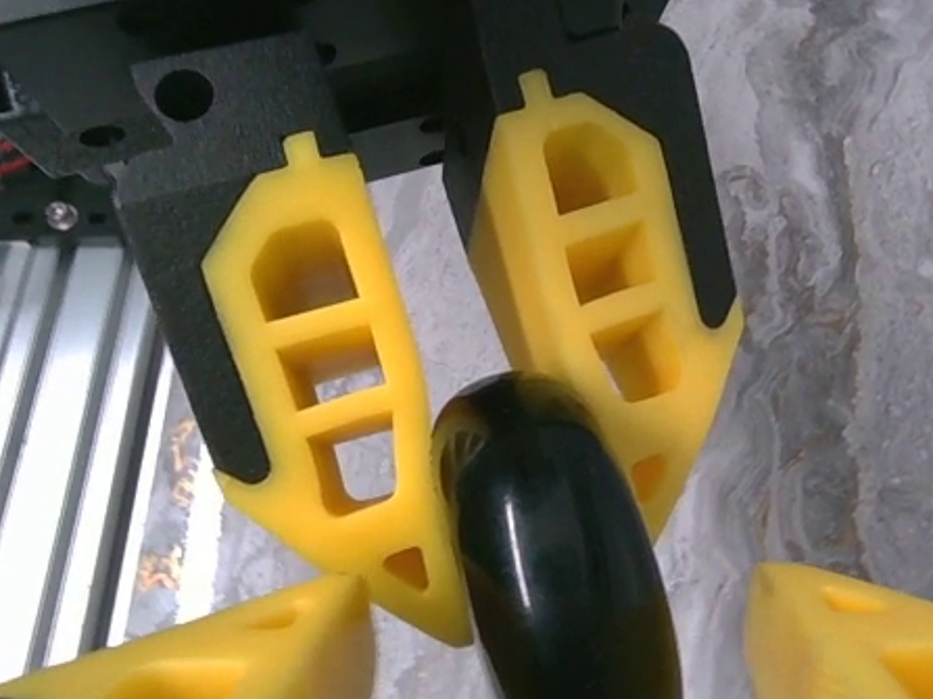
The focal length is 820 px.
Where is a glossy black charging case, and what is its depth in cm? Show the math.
Position in the image: (560, 654)
Edges: (472, 608), (655, 557)
Apparent size = sqrt((655 - 472)^2 + (608 - 557)^2) = 190 px
Physical size ≈ 2.0 cm
Distance = focal length * physical size / apparent size = 820 * 2.0 / 190 = 8.6 cm
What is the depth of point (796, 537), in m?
0.346
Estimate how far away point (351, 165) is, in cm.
9.2
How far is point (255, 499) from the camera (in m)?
0.092
